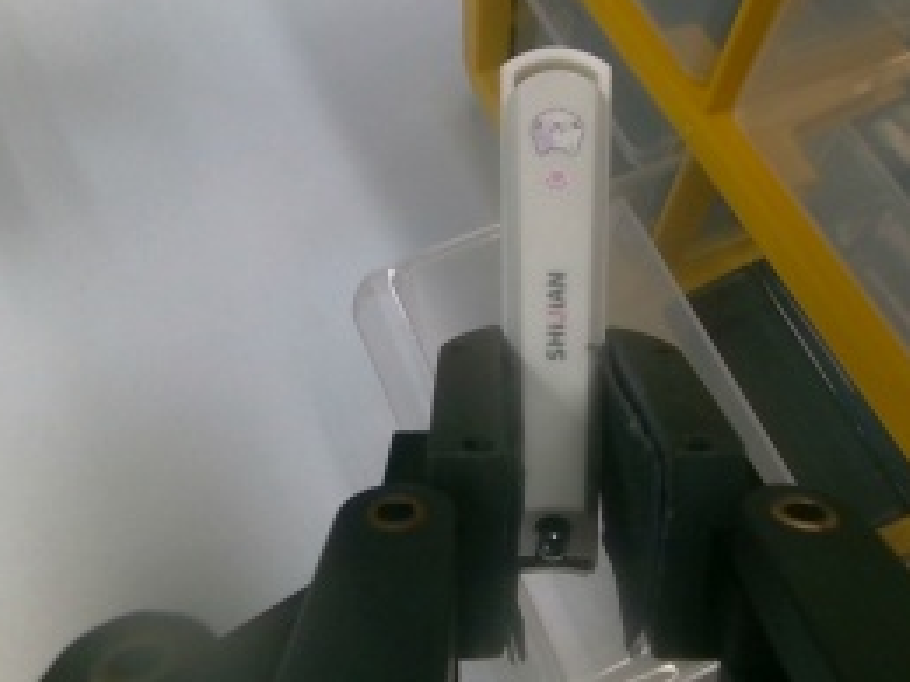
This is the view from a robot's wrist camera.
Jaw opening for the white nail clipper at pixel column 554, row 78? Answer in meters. 0.011 m, roughly.
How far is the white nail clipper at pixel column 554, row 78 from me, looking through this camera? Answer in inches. Looks like 3.3 in.
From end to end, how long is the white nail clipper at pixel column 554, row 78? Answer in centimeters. It comes to about 5.9 cm.
